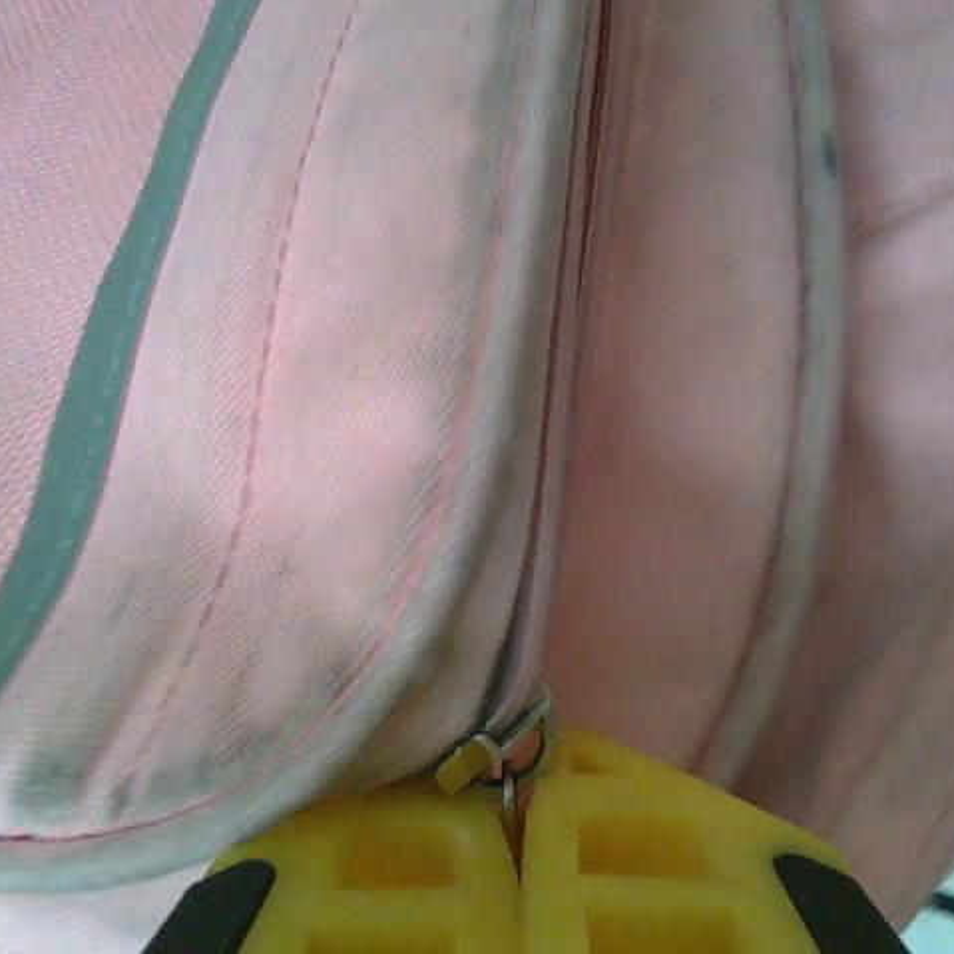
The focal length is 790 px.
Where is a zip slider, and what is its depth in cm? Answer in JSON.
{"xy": [482, 759], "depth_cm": 7.4}
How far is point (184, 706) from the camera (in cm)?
8.0
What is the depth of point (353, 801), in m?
0.073
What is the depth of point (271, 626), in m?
0.079
